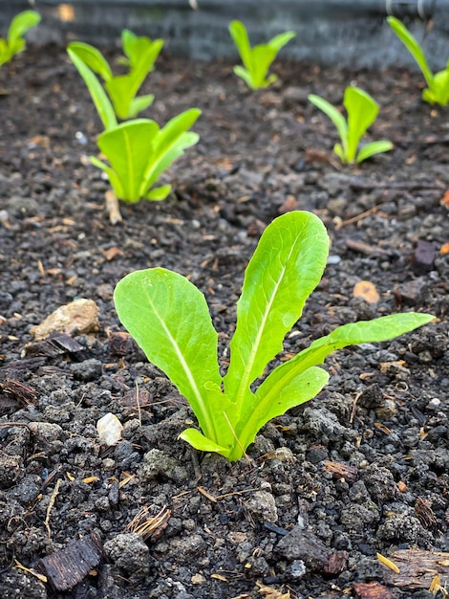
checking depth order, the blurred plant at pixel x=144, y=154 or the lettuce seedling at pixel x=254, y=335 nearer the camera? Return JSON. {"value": "lettuce seedling"}
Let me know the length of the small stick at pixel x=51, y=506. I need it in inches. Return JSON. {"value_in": 0.7}
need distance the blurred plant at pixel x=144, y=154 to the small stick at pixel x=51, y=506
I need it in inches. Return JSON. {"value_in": 7.8}
